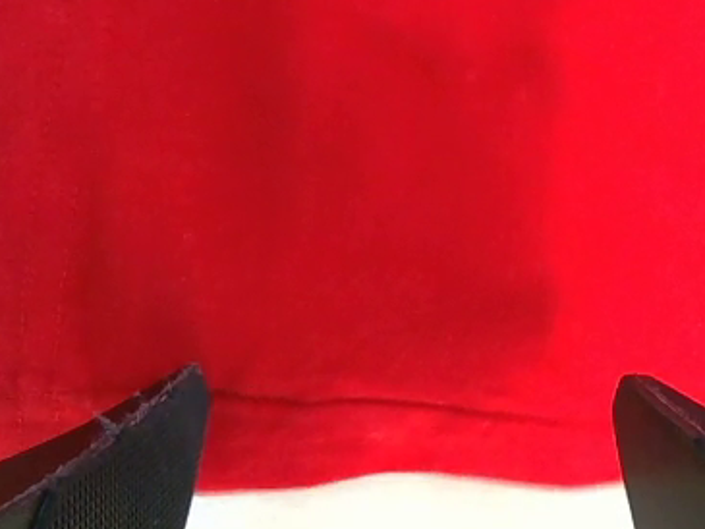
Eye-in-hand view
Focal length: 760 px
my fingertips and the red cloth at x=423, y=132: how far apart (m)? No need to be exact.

0.05

